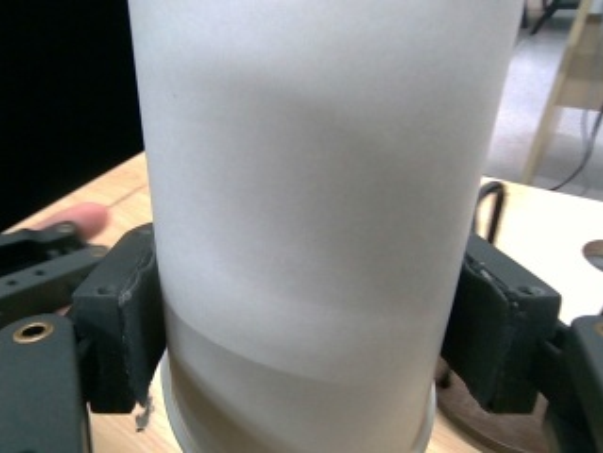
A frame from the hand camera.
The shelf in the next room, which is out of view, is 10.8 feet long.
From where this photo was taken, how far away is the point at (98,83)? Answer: The point at (98,83) appears at a camera distance of 1048 mm.
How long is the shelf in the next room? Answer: 10.8 feet
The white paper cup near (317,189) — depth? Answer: The white paper cup near (317,189) appears at a camera distance of 52 mm.
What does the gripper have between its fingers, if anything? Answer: It is holding a white cup-like object with a smooth, plain surface.
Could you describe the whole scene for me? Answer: A large white, tapered object fills the middle of the view, with dark gripper fingers on either side. Behind it is a light wooden surface with a blurry pinkish-red item on the left and a dark, curved object on the right. The upper left is black, while a grey floor and part of some wooden furniture show at the upper right.
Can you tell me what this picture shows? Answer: A close-up from a robot gripper shows a plain white, cup-like object between two dark fingers above a wooden surface.
